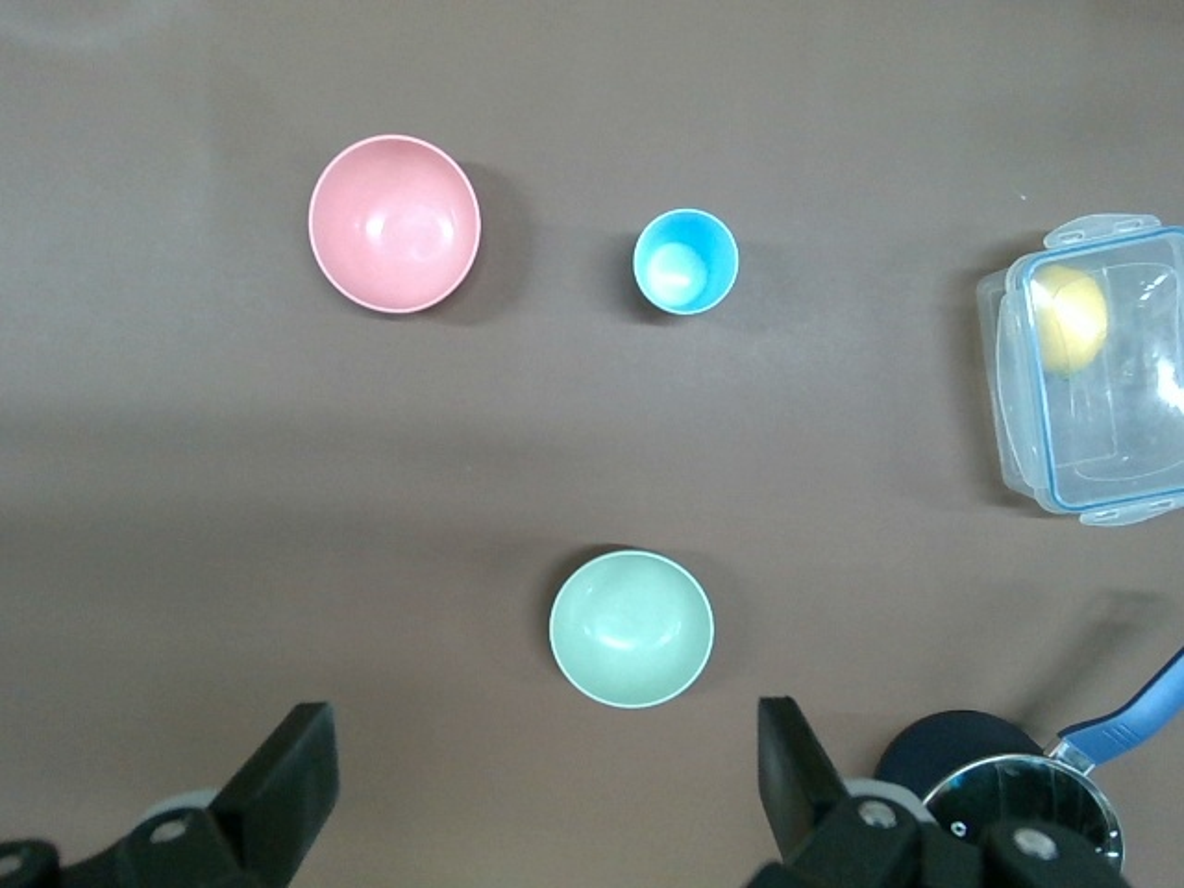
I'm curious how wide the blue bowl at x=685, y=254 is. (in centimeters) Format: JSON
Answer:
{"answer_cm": 8.1}
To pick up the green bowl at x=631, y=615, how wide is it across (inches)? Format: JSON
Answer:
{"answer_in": 5.3}
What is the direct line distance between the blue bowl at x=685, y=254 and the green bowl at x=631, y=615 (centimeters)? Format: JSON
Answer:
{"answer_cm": 31.3}
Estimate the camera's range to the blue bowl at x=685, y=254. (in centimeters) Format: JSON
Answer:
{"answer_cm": 58.6}
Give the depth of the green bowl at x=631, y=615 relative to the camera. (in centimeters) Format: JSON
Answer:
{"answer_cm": 63.3}
